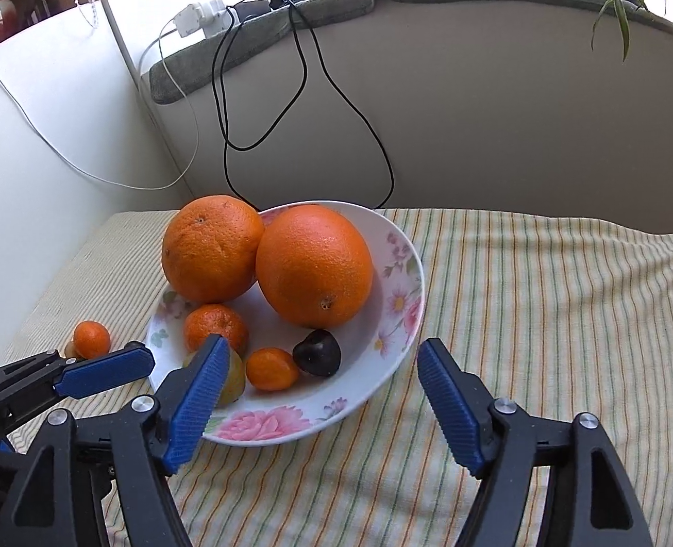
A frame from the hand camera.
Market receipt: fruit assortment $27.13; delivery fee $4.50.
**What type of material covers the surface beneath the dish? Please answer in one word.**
Fabric

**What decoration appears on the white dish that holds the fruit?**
The dish is decorated with pink flowers.

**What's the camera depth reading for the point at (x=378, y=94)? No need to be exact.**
It's about 14 in away.

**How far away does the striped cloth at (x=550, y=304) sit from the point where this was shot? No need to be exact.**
Looks like 6 in.

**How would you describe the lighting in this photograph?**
Bright, natural-looking light

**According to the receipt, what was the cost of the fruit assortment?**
The fruit assortment cost $27.13.

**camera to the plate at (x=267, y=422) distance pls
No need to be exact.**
I'd estimate 5 in.

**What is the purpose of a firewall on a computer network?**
A firewall monitors network traffic and blocks connections that violate its security rules.

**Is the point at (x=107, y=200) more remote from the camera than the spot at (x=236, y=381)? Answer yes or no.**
yes

